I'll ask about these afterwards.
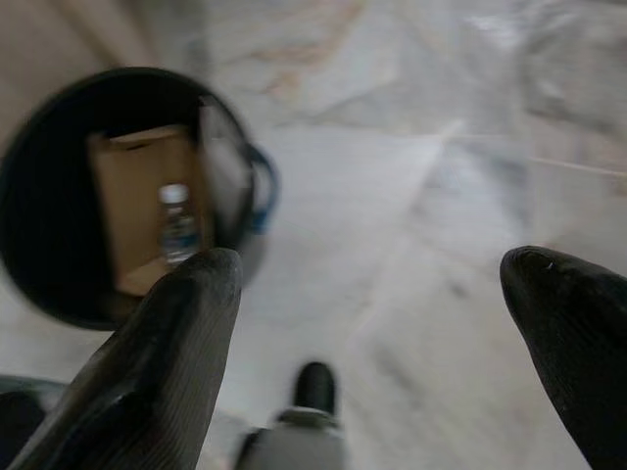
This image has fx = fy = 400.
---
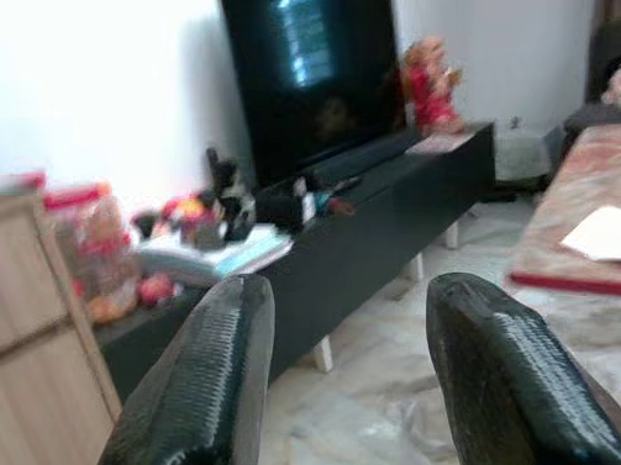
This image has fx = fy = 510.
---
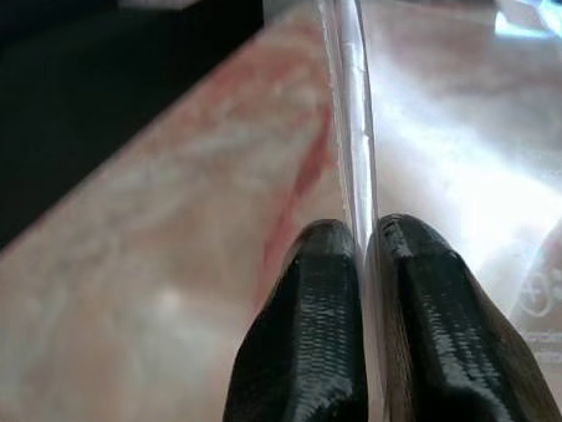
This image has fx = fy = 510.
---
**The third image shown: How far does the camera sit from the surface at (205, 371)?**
That's 22.6 cm.

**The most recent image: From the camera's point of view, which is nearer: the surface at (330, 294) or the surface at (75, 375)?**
It's the surface at (330, 294).

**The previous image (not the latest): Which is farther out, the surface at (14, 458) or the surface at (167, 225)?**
The surface at (167, 225) is further away.

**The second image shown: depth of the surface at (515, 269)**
56.6 cm, roughly.

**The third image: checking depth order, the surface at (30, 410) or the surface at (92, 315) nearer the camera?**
The surface at (30, 410).

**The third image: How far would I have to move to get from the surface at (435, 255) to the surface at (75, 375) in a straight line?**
About 20.2 cm, straight-line.

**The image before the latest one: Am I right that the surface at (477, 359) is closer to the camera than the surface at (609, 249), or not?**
Yes

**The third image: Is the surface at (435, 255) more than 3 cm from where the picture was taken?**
Yes

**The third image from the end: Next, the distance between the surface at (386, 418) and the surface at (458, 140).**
Around 47.8 cm.

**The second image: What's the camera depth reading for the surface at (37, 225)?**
Roughly 64.2 cm from the viewpoint.

